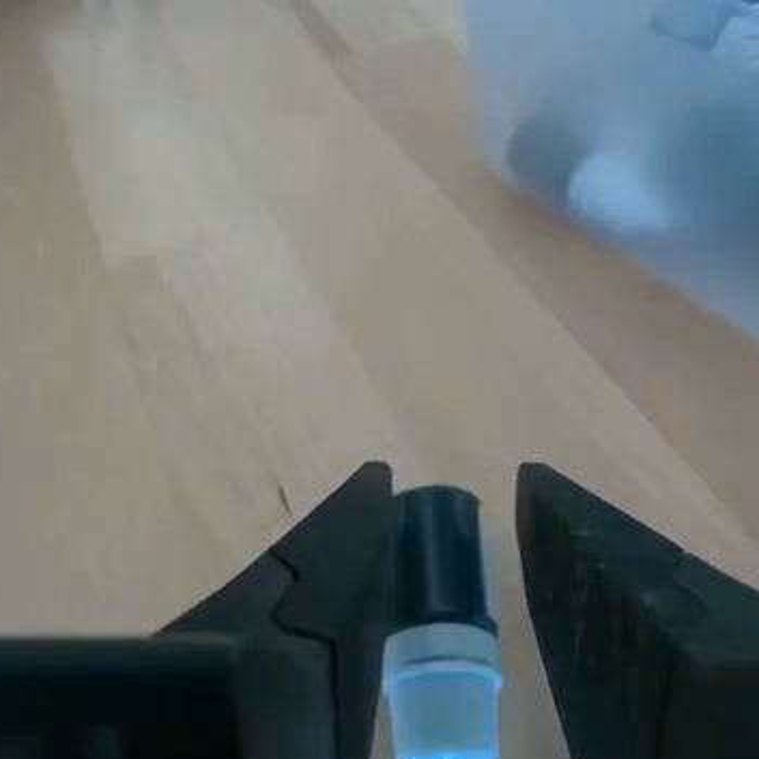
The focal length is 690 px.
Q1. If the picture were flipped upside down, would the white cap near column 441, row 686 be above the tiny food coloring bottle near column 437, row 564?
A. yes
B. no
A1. A. yes

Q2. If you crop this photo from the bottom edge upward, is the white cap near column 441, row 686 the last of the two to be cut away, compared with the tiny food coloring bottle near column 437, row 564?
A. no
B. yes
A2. A. no

